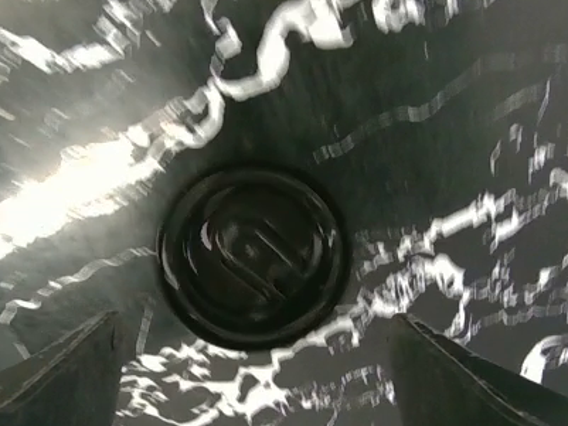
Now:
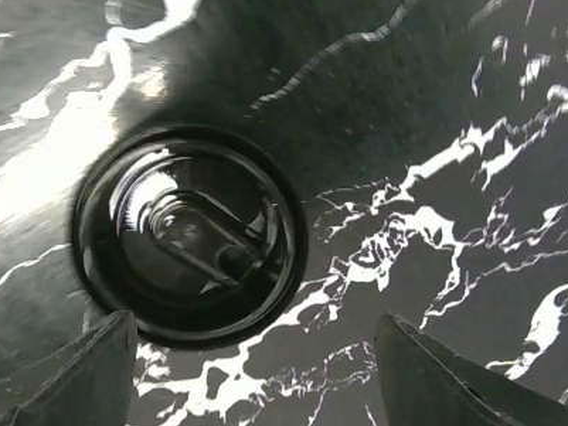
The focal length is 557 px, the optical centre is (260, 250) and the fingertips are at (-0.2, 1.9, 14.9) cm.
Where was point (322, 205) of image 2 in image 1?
[358, 242]
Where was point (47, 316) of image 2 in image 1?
[116, 309]
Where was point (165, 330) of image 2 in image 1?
[217, 330]
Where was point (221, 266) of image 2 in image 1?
[271, 282]
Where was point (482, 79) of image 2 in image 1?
[498, 159]
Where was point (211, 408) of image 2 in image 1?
[239, 410]
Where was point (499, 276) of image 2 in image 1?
[497, 327]
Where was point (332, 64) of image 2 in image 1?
[381, 132]
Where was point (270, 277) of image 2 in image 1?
[310, 297]
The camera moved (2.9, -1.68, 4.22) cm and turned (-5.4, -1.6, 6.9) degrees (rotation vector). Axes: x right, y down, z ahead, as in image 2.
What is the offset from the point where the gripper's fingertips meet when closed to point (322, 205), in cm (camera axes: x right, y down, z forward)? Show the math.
Match in image 1: (358, 242)
Lens distortion: small
Corrected for the turn = (358, 242) rotated by (5.4, 1.6, -6.9) degrees = (370, 176)
Disparity in x = 370 - 322 = 48 px
Pixels from centre = 370 - 260 = 110 px
Depth = (focal length * move right - pixels from centre * move ahead) / disparity = (557 * 2.9 - 110 * 4.22) / 48 = (1615.3 - 464.2) / 48 = 1151.1 / 48 = 24.0 cm
Right of the camera = (x - centre x) * depth / focal length = (322 - 260) * 24.0 / 557 = 2.7 cm
Down from the camera = (y - centre y) * depth / focal length = (205 - 250) * 24.0 / 557 = -1.9 cm
Offset = (right, down, depth) - fingertips = (2.7, -1.9, 24.0) - (-0.2, 1.9, 14.9) = (2.9, -3.8, 9.1) cm
If I closed now, would that point be between the fingertips? no
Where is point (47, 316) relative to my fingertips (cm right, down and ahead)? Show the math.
Match in image 1: (116, 309)
Lens distortion: small
Corrected for the turn = (116, 309) rotated by (5.4, 1.6, -6.9) degrees = (138, 272)
Disparity in x = 138 - 47 = 91 px
Pixels from centre = 138 - 260 = -122 px
Depth = (focal length * move right - pixels from centre * move ahead) / disparity = (557 * 2.9 - (-122) * 4.22) / 91 = (1615.3 - (-514.84)) / 91 = 2130.14 / 91 = 23.4 cm
Right of the camera = (x - centre x) * depth / focal length = (47 - 260) * 23.4 / 557 = -8.9 cm
Down from the camera = (y - centre y) * depth / focal length = (316 - 250) * 23.4 / 557 = 2.8 cm
Offset = (right, down, depth) - fingertips = (-8.9, 2.8, 23.4) - (-0.2, 1.9, 14.9) = (-8.7, 0.9, 8.5) cm
If I closed now, would that point be between the fingertips? no
